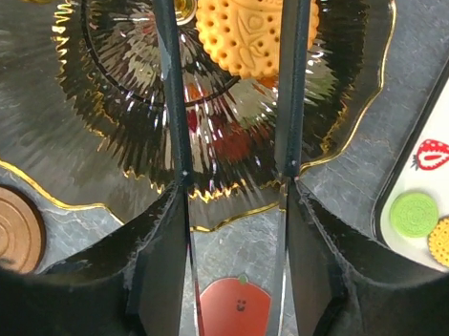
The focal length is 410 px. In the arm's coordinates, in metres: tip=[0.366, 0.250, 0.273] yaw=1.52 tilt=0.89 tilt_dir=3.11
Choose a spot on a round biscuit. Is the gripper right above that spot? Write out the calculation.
Round biscuit: at (246, 13)
Where the gripper would land: (239, 184)
Offset right in the picture ≈ 0.003 m
Offset up in the picture ≈ 0.067 m
Picture right, in the arm's axes = (cos(yaw), sin(yaw)) = (cos(1.52), sin(1.52)) = (0.051, 0.999)
Picture up, in the arm's axes = (-sin(yaw), cos(yaw)) = (-0.999, 0.051)
Move = offset right * picture right + offset up * picture up = 0.003 * (0.051, 0.999) + 0.067 * (-0.999, 0.051) = (-0.067, 0.006) m
Target = tip + move = (0.366, 0.250) + (-0.067, 0.006) = (0.299, 0.256) m
Length of the move = sqrt((-0.067)^2 + 0.006^2) = 0.067 m
Lined up (within 0.02 m)? 0.067 >= 0.02, so no
